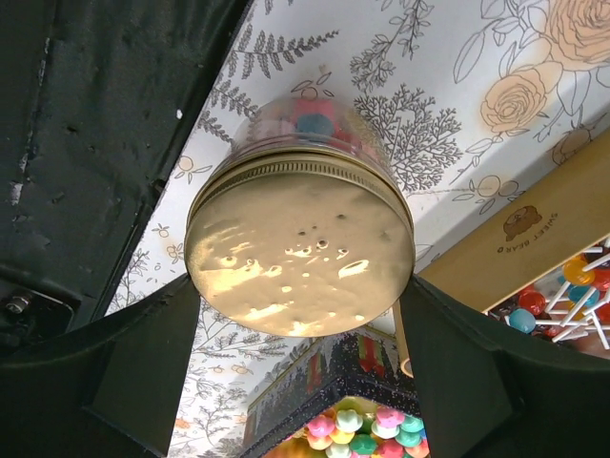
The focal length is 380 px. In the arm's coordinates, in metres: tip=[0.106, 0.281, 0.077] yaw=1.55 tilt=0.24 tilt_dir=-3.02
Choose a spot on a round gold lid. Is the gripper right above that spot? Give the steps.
Round gold lid: pixel (299, 242)
Where the gripper would land: (301, 281)
Offset right in the picture ≈ -0.001 m
Offset up in the picture ≈ 0.026 m
Picture right, in the arm's axes = (cos(yaw), sin(yaw)) = (cos(1.55), sin(1.55)) = (0.021, 1.000)
Picture up, in the arm's axes = (-sin(yaw), cos(yaw)) = (-1.000, 0.021)
Move = offset right × picture right + offset up × picture up = -0.001 × (0.021, 1.000) + 0.026 × (-1.000, 0.021) = (-0.026, 0.000) m
Target = tip + move = (0.106, 0.281) + (-0.026, 0.000) = (0.080, 0.281) m
Length of the move = √((-0.026)² + 0.000²) = 0.026 m
Lined up (within 0.02 m)? 0.026 ≥ 0.02, so no
